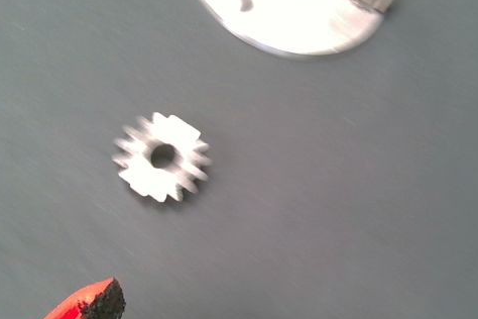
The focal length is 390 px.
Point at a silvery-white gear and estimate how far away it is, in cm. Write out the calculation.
Location: (160, 162)
Edge pixels: (138, 193), (185, 123)
Size in the image = √((185 − 138)² + (193 − 123)²) = 84 px
Real size ≈ 4.1 cm
Distance = focal length × real size / size in the image = 390 × 4.1 / 84 = 19.0 cm
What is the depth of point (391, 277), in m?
0.23
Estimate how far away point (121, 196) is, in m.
0.20
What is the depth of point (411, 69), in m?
0.27
